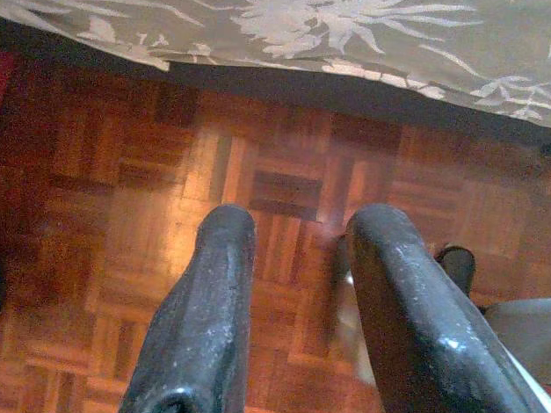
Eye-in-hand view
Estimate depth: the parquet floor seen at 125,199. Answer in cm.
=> 68.7
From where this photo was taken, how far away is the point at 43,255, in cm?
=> 71.2
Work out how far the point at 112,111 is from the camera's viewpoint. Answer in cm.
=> 67.6
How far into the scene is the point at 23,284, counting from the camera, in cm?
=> 72.1
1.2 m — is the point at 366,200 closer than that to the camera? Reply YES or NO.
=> YES
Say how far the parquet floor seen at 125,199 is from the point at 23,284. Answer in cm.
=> 28.9
